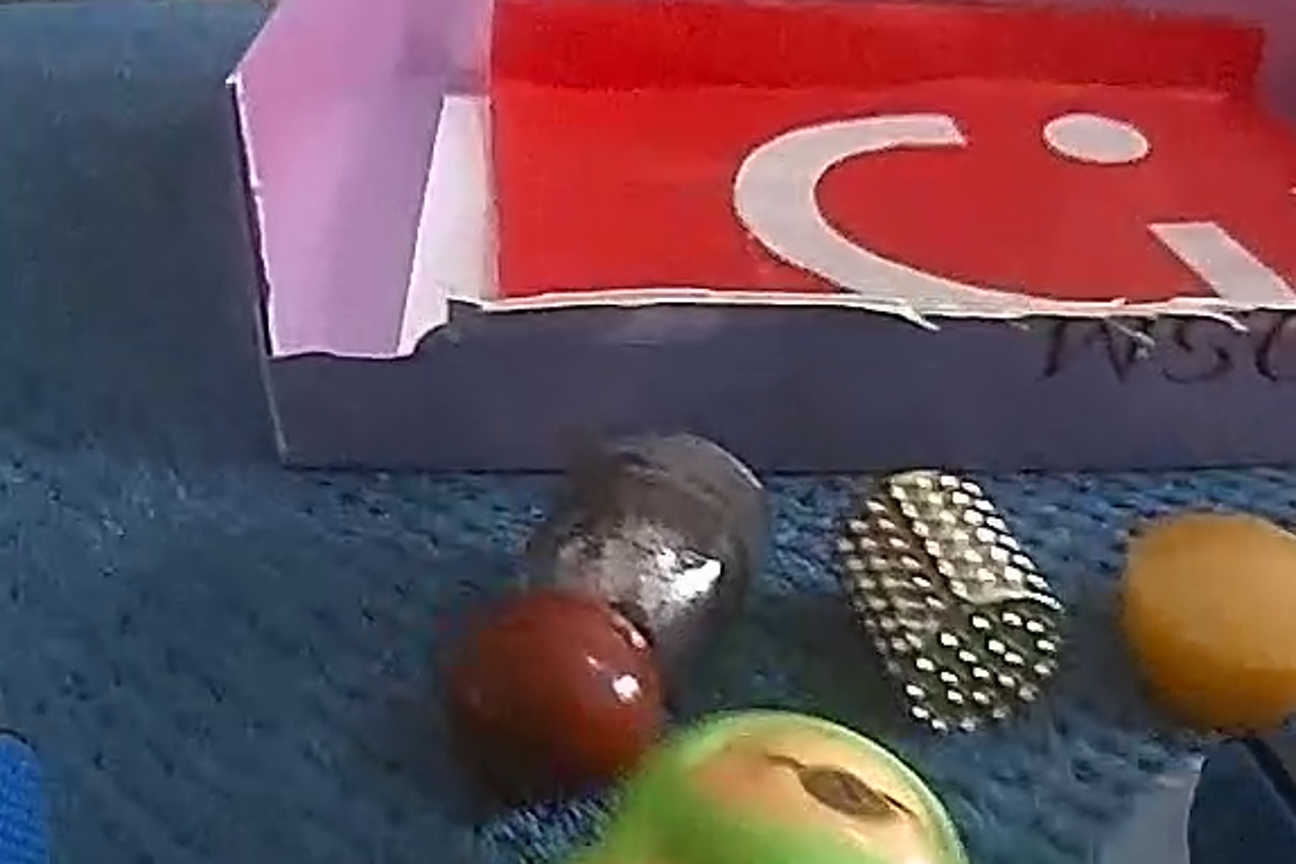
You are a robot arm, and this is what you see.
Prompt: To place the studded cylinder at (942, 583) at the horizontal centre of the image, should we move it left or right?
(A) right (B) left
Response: B

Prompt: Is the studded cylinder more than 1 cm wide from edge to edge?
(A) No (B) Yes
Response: B

